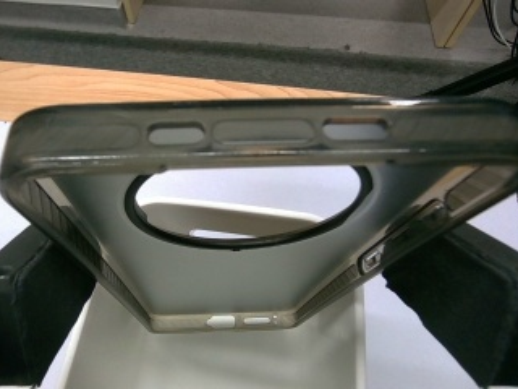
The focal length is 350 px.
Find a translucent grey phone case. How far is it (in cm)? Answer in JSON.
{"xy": [442, 154], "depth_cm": 4.6}
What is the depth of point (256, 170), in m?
0.26
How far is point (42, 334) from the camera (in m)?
0.07
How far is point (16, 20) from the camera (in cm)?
146.5
